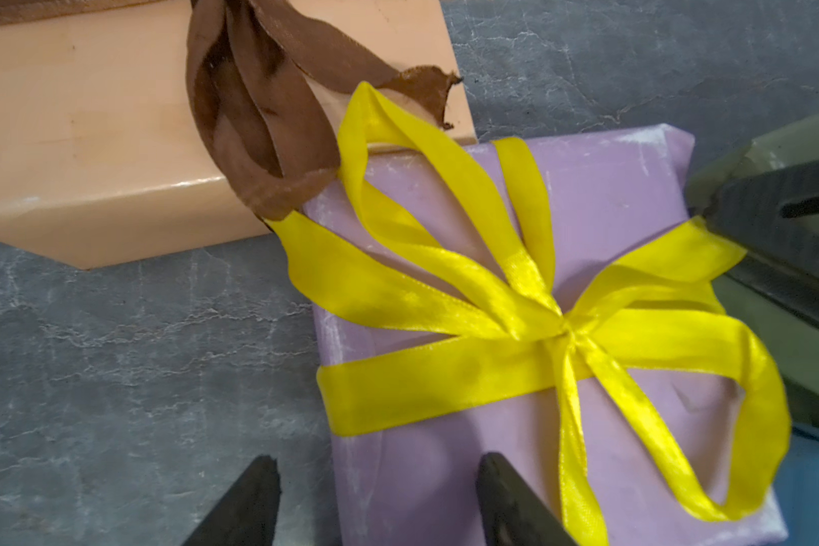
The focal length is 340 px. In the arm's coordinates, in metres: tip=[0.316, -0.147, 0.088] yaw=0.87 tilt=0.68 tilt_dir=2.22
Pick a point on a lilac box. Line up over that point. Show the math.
Lilac box: pixel (617, 193)
Going straight down, the gripper lands at: (371, 475)
Offset right in the picture ~ 0.082 m
Offset up in the picture ~ 0.080 m
Picture right, in the arm's axes = (cos(yaw), sin(yaw)) = (cos(0.87), sin(0.87)) = (0.645, 0.764)
Picture up, in the arm's axes = (-sin(yaw), cos(yaw)) = (-0.764, 0.645)
Move = offset right * picture right + offset up * picture up = 0.082 * (0.645, 0.764) + 0.080 * (-0.764, 0.645) = (-0.008, 0.114) m
Goal = tip + move = (0.316, -0.147) + (-0.008, 0.114) = (0.308, -0.033) m
Length of the move = sqrt((-0.008)**2 + 0.114**2) = 0.114 m
Lined up before moving (within 0.02 m)? 0.114 >= 0.02, so no
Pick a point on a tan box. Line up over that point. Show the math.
Tan box: pixel (91, 130)
Going straight down, the gripper lands at: (371, 475)
Offset right in the picture ~ -0.090 m
Offset up in the picture ~ 0.097 m
Picture right, in the arm's axes = (cos(yaw), sin(yaw)) = (cos(0.87), sin(0.87)) = (0.645, 0.764)
Picture up, in the arm's axes = (-sin(yaw), cos(yaw)) = (-0.764, 0.645)
Move = offset right * picture right + offset up * picture up = -0.090 * (0.645, 0.764) + 0.097 * (-0.764, 0.645) = (-0.132, -0.006) m
Goal = tip + move = (0.316, -0.147) + (-0.132, -0.006) = (0.184, -0.153) m
Length of the move = sqrt((-0.132)**2 + (-0.006)**2) = 0.132 m
Lined up before moving (within 0.02 m)? 0.132 >= 0.02, so no
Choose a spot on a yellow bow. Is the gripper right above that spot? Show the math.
Yellow bow: pixel (559, 320)
Going straight down, the gripper lands at: (371, 475)
Offset right in the picture ~ 0.050 m
Offset up in the picture ~ 0.040 m
Picture right, in the arm's axes = (cos(yaw), sin(yaw)) = (cos(0.87), sin(0.87)) = (0.645, 0.764)
Picture up, in the arm's axes = (-sin(yaw), cos(yaw)) = (-0.764, 0.645)
Move = offset right * picture right + offset up * picture up = 0.050 * (0.645, 0.764) + 0.040 * (-0.764, 0.645) = (0.002, 0.064) m
Goal = tip + move = (0.316, -0.147) + (0.002, 0.064) = (0.318, -0.083) m
Length of the move = sqrt(0.002**2 + 0.064**2) = 0.064 m
Lined up (within 0.02 m)? 0.064 >= 0.02, so no
